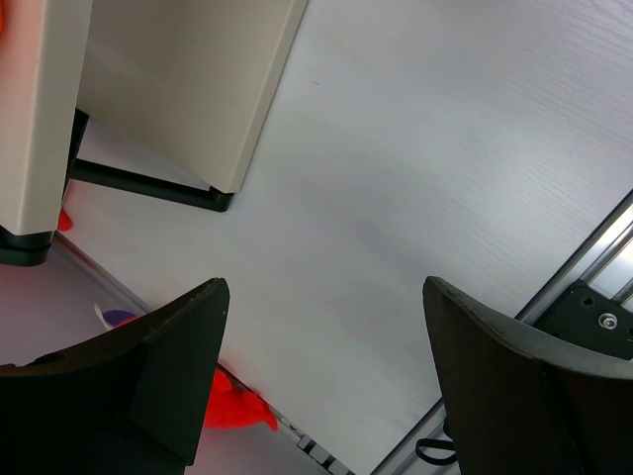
Please report the distance between the lens and point x=334, y=54. A rough figure will do. 353 mm
ok so point x=345, y=431 and point x=485, y=172, which one is further away from the camera in this shot point x=345, y=431
How much more depth does point x=402, y=131 have than point x=2, y=175? A rough figure will do. 145 mm
what is distance of point x=545, y=330 to the camera
A rough figure will do. 334 mm
Checking: how far is point x=530, y=190 from my camera right now? A rough figure will do. 322 mm
how far apart point x=402, y=131 and point x=530, y=190
A rough figure will do. 120 mm
How far off is point x=334, y=54 from point x=485, y=172? A rough figure will do. 172 mm
